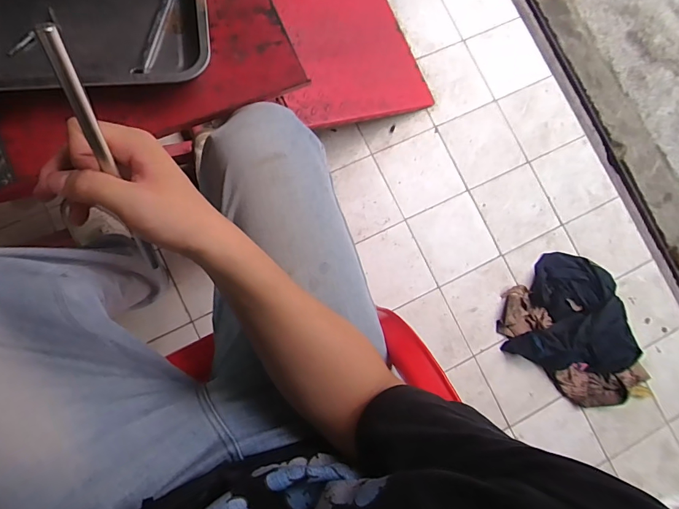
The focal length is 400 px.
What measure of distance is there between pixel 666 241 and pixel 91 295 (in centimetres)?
146.0

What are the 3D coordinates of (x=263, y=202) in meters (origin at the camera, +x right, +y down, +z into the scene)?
(-0.083, -0.057, 0.441)

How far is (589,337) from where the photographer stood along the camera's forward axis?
99.8cm

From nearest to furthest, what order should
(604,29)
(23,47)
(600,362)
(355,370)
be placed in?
(355,370)
(23,47)
(600,362)
(604,29)

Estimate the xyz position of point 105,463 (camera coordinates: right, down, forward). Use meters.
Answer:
(-0.240, 0.215, 0.412)

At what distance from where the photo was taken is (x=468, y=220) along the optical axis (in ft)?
3.679

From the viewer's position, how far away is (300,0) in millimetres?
1021

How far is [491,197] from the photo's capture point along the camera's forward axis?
1129 millimetres

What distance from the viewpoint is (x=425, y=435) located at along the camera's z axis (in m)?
0.321

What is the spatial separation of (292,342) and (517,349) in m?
0.864

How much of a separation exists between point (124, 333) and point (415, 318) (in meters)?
0.707

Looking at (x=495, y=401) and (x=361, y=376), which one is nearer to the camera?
(x=361, y=376)

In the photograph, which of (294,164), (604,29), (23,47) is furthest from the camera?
(604,29)

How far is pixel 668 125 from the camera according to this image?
1305mm

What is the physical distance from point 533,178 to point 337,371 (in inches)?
39.65

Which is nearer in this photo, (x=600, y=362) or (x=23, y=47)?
(x=23, y=47)

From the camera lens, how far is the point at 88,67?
1.717 ft

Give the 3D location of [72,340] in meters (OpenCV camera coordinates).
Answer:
(-0.313, 0.100, 0.469)

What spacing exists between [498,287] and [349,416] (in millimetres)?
809

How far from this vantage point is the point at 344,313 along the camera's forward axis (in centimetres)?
46.3

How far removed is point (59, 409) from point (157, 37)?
0.471 metres

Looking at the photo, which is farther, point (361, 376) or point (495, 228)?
point (495, 228)

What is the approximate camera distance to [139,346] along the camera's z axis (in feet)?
1.805
